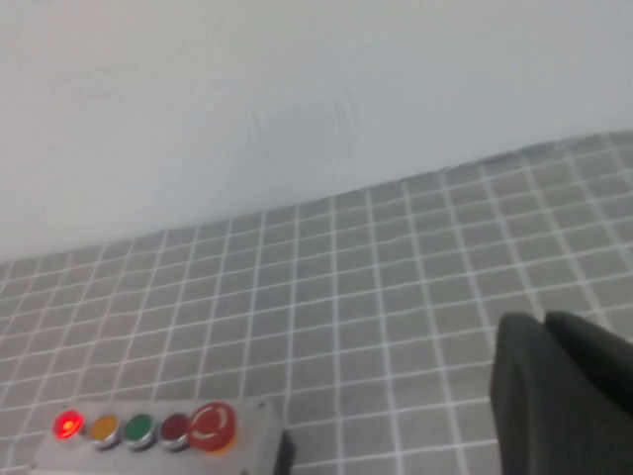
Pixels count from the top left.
What does the mushroom stop button measure across, in inches?
Approximately 1.5 in.
